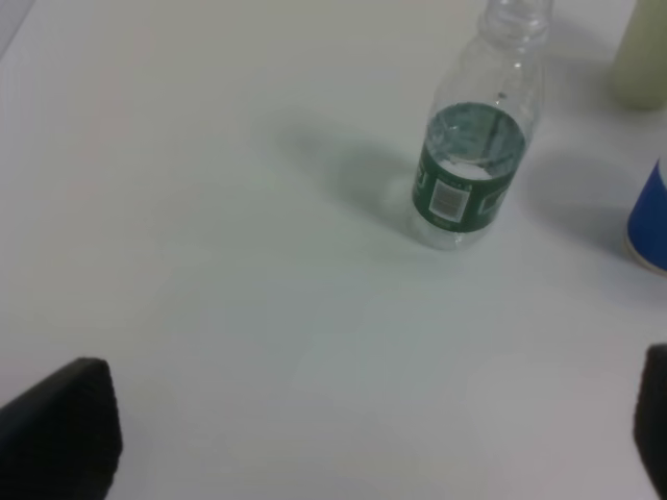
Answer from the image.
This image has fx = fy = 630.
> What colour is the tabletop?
White or very pale grey
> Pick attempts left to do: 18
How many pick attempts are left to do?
There are 18 pick attempts left to do.
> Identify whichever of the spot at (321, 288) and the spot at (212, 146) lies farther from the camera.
In terms of distance to the camera, between the spot at (321, 288) and the spot at (212, 146) the larger belongs to the spot at (212, 146).
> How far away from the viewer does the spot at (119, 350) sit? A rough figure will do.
The range from the camera to the spot at (119, 350) is 356 mm.
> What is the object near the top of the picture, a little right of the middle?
It is a clear plastic bottle with a label around it.
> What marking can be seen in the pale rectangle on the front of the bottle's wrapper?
It looks like a barcode made of thin stripes.
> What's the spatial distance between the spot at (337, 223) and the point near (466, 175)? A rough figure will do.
A string stretched from the spot at (337, 223) to the point near (466, 175) would measure 103 mm.
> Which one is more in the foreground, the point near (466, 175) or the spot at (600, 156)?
Of the point near (466, 175) and the spot at (600, 156), the camera is closer to the point near (466, 175).
